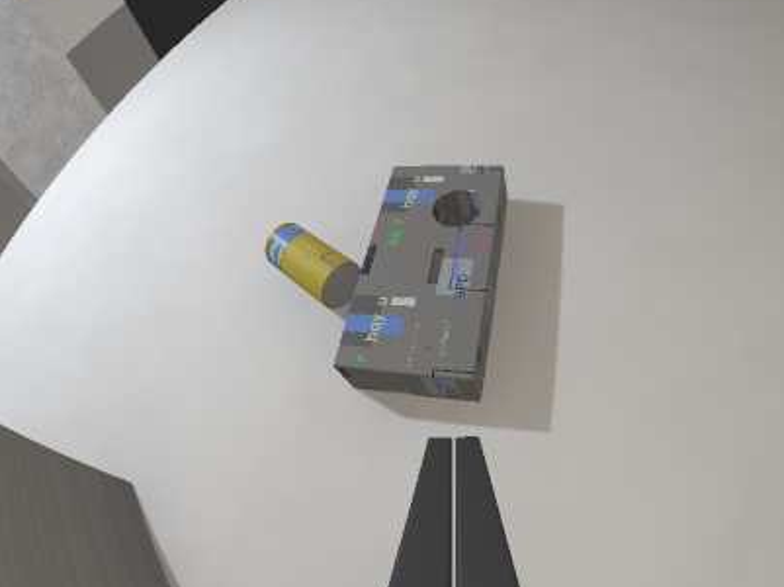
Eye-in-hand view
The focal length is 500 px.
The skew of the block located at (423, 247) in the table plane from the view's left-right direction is 77°.
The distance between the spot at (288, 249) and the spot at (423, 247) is 71 mm.
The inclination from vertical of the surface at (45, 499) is 0°.
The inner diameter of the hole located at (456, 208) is 24 mm.
